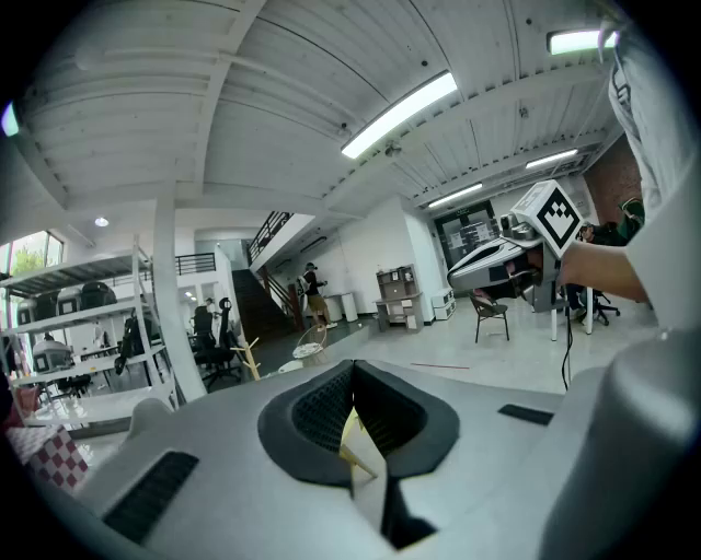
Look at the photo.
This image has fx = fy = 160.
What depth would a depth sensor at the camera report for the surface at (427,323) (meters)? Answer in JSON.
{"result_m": 3.22}
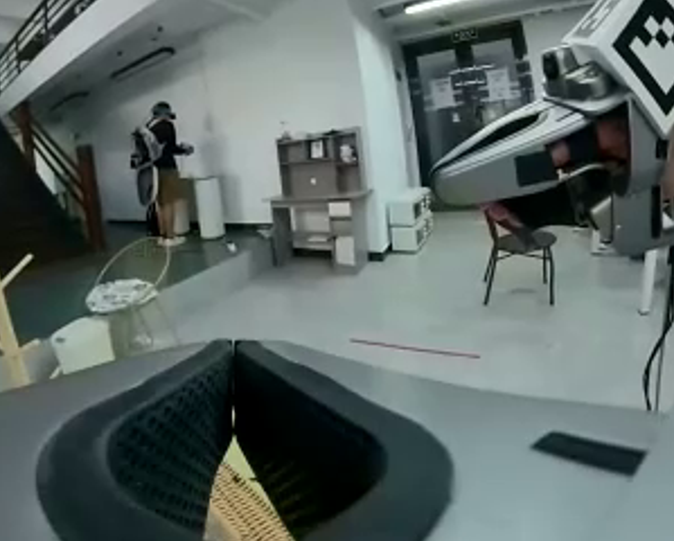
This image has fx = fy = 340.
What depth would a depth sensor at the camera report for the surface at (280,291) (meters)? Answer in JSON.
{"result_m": 3.01}
